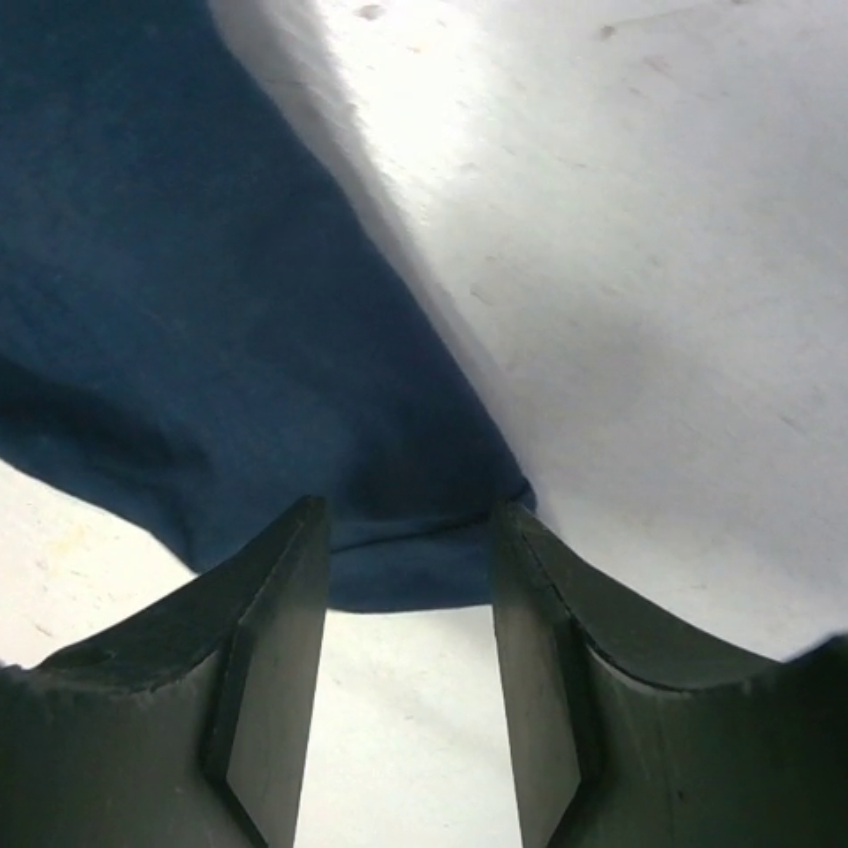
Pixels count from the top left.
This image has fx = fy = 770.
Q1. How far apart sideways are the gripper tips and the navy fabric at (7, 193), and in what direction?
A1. Left by 2.8 in.

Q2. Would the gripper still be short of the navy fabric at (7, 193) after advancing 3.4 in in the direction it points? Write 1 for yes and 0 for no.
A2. 0

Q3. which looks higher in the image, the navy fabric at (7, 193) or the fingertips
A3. The navy fabric at (7, 193).

